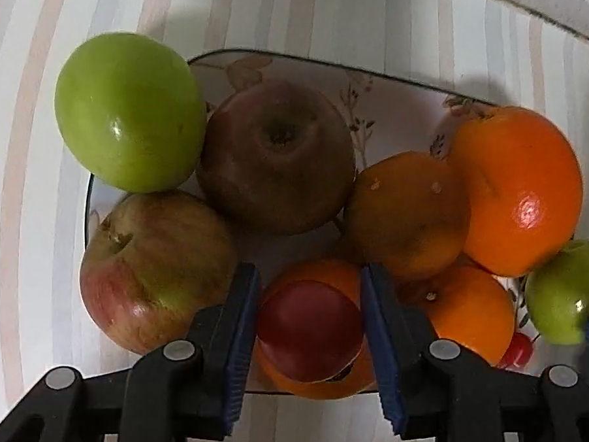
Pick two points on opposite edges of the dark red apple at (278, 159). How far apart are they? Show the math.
Real size ≈ 5.5 cm
Endpoints: (263, 231), (295, 84)
Apparent size = √((295 − 263)² + (231 − 84)²) = 150 px
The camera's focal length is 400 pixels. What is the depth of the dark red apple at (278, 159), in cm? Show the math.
Distance from the camera = focal length × real size / apparent size = 400 × 5.5 / 150 = 14.7 cm
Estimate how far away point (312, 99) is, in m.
0.147
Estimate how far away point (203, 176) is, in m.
0.143
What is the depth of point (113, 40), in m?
0.117
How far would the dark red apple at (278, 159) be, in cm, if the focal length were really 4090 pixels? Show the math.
Distance from the camera = focal length × real size / apparent size = 4090 × 5.5 / 150 = 150.0 cm
